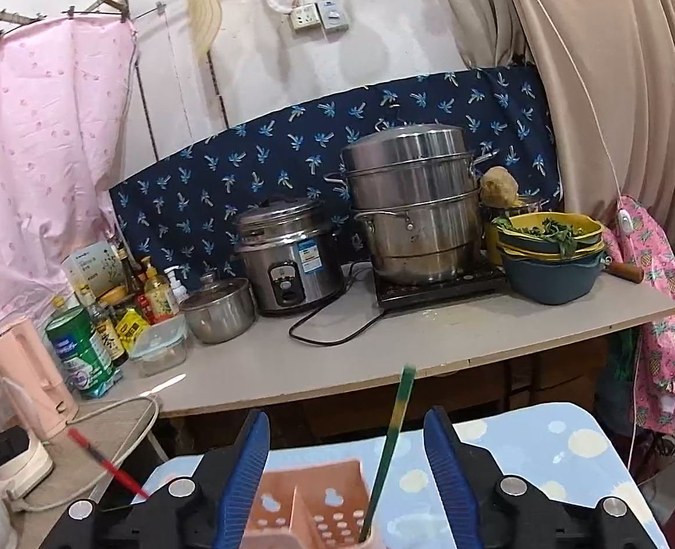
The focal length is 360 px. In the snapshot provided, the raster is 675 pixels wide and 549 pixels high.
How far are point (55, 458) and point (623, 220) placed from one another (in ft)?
4.102

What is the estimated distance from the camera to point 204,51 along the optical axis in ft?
2.705

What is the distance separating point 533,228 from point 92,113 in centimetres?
131.9

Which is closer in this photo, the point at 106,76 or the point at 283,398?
the point at 283,398

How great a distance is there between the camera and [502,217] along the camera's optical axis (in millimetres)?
727

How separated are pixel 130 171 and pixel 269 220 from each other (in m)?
0.742

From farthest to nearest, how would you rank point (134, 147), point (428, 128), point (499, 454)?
point (134, 147), point (428, 128), point (499, 454)

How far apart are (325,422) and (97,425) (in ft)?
1.503

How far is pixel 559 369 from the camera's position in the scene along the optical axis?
652mm

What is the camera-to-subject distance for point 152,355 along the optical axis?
0.719m

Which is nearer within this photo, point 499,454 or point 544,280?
point 499,454

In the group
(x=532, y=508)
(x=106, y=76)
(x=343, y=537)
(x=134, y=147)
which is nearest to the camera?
(x=532, y=508)

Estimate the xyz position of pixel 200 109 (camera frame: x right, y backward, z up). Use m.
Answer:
(-0.462, -1.080, 0.574)

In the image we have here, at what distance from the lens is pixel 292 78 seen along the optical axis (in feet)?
3.435

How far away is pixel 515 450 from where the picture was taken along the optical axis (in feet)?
1.174

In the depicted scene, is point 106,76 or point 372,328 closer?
point 372,328

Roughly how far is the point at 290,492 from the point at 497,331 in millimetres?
461

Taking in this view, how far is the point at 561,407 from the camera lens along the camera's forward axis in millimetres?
398

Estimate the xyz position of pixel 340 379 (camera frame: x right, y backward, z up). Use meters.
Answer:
(0.004, -0.562, -0.168)

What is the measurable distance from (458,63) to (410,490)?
3.944 ft

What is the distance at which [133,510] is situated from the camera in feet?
0.202

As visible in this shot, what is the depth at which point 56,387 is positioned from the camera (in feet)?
1.821

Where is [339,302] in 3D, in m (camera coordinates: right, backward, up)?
(0.004, -0.888, -0.068)
